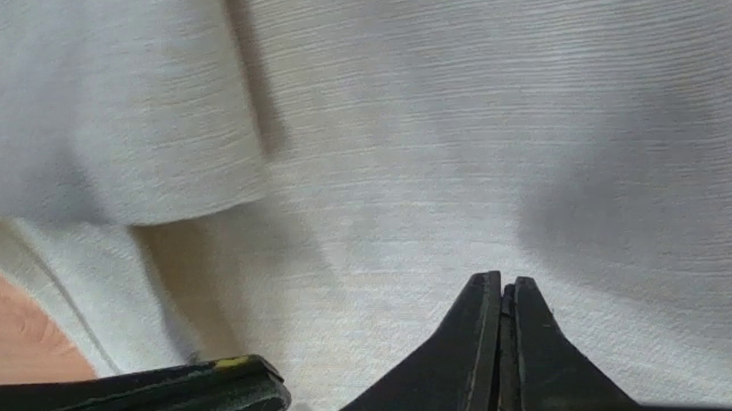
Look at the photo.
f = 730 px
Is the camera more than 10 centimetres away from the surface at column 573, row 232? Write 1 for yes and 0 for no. 1
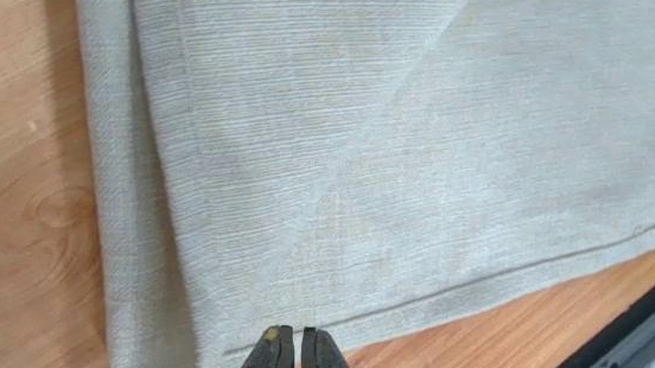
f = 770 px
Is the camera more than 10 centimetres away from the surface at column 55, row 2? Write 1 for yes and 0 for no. 1
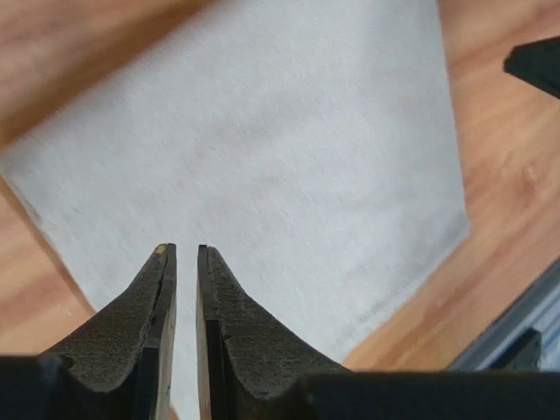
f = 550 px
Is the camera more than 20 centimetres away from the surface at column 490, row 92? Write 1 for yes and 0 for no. 1
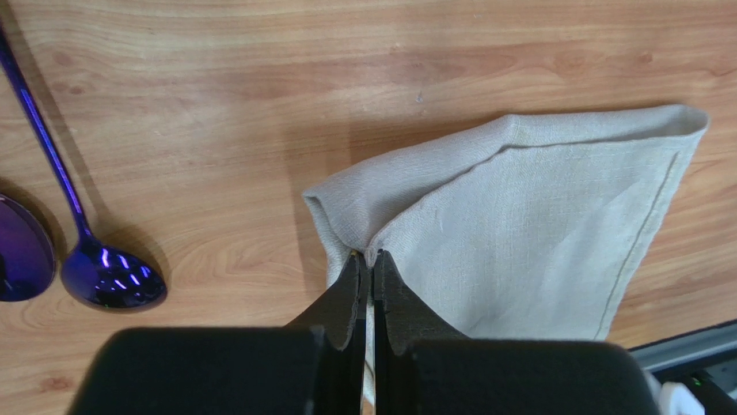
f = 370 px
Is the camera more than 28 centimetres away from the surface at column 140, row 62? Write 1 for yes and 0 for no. 0
